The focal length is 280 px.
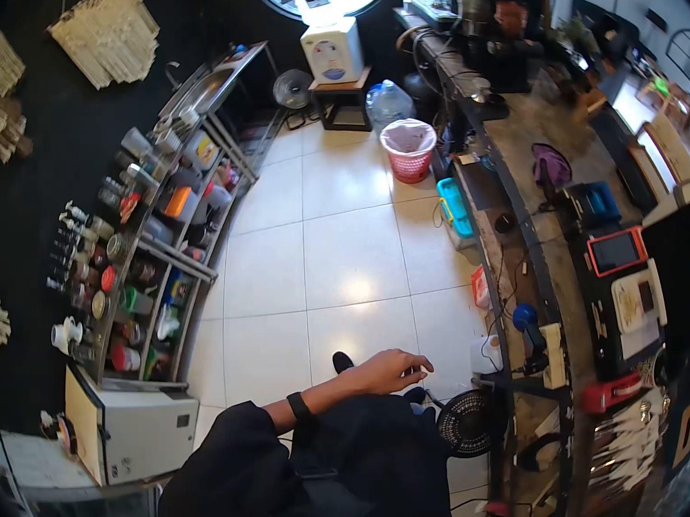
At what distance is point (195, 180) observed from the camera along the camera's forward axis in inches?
63.81

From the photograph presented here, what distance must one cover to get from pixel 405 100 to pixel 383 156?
0.50 m

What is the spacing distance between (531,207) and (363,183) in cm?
153.4

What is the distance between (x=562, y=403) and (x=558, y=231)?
44.7 cm

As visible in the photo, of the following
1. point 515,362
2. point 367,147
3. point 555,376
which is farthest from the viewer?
point 367,147

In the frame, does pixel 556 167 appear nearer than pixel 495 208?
Yes

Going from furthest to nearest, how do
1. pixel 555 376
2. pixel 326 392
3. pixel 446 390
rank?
pixel 446 390 > pixel 555 376 > pixel 326 392

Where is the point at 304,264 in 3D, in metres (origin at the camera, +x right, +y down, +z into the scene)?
(-0.261, 0.039, 1.786)

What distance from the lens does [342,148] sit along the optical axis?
2.13 m

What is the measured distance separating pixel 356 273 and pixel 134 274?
55.42 inches

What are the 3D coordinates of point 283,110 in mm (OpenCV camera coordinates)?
(-606, -1431, 2356)

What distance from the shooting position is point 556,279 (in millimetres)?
519

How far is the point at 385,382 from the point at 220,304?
5.689 ft

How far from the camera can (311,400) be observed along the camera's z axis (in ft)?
1.29

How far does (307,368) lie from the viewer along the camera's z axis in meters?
1.54

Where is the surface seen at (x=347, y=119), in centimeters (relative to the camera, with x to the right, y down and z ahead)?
(1.7, -121.5, 220.5)

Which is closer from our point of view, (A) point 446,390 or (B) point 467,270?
(A) point 446,390

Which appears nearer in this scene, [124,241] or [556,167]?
[556,167]

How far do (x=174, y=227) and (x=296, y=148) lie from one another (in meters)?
1.23

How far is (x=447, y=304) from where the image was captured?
1.50m

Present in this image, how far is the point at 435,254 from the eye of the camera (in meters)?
1.61

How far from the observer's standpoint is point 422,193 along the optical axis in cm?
175.7

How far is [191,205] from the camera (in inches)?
61.22
